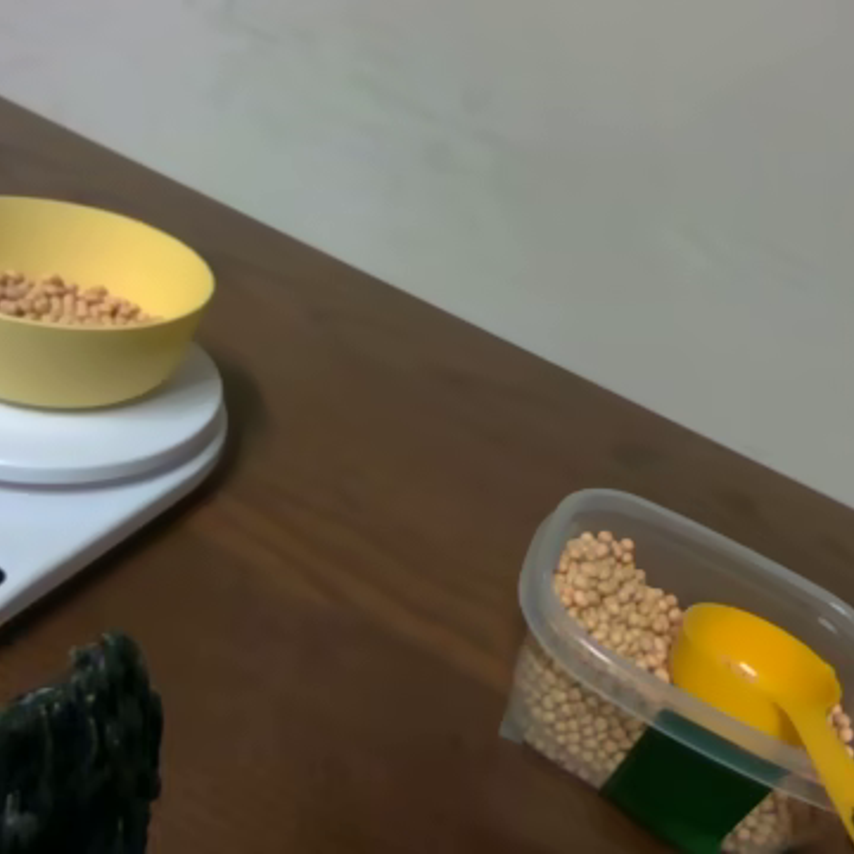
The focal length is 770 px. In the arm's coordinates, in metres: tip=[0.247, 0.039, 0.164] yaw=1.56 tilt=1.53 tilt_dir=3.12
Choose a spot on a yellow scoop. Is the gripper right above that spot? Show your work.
Yellow scoop: at (741, 665)
Spot straight below the gripper: below the picture
Gap right in the picture ≈ 0.125 m
Gap up in the picture ≈ 0.143 m
Picture right, in the arm's axes = (cos(yaw), sin(yaw)) = (cos(1.56), sin(1.56)) = (0.011, 1.000)
Picture up, in the arm's axes = (-sin(yaw), cos(yaw)) = (-1.000, 0.011)
Move = gap right * picture right + gap up * picture up = 0.125 * (0.011, 1.000) + 0.143 * (-1.000, 0.011) = (-0.142, 0.127) m
Goal = tip + move = (0.247, 0.039) + (-0.142, 0.127) = (0.105, 0.166) m
Length of the move = sqrt((-0.142)^2 + 0.127^2) = 0.191 m
Lined up (within 0.02 m)? 0.191 >= 0.02, so no
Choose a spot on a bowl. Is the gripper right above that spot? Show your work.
Bowl: at (34, 364)
Spot straight below the gripper: below the picture
Gap right in the picture ≈ -0.156 m
Gap up in the picture ≈ 0.193 m
Picture right, in the arm's axes = (cos(yaw), sin(yaw)) = (cos(1.56), sin(1.56)) = (0.011, 1.000)
Picture up, in the arm's axes = (-sin(yaw), cos(yaw)) = (-1.000, 0.011)
Move = gap right * picture right + gap up * picture up = -0.156 * (0.011, 1.000) + 0.193 * (-1.000, 0.011) = (-0.195, -0.154) m
Goal = tip + move = (0.247, 0.039) + (-0.195, -0.154) = (0.052, -0.115) m
Length of the move = sqrt((-0.195)^2 + (-0.154)^2) = 0.248 m
Lined up (within 0.02 m)? 0.248 >= 0.02, so no
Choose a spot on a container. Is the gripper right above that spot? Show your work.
Container: at (698, 565)
Spot straight below the gripper: below the picture
Gap right in the picture ≈ 0.128 m
Gap up in the picture ≈ 0.213 m
Picture right, in the arm's axes = (cos(yaw), sin(yaw)) = (cos(1.56), sin(1.56)) = (0.011, 1.000)
Picture up, in the arm's axes = (-sin(yaw), cos(yaw)) = (-1.000, 0.011)
Move = gap right * picture right + gap up * picture up = 0.128 * (0.011, 1.000) + 0.213 * (-1.000, 0.011) = (-0.212, 0.130) m
Goal = tip + move = (0.247, 0.039) + (-0.212, 0.130) = (0.035, 0.169) m
Length of the move = sqrt((-0.212)^2 + 0.130^2) = 0.249 m
Lined up (within 0.02 m)? 0.249 >= 0.02, so no
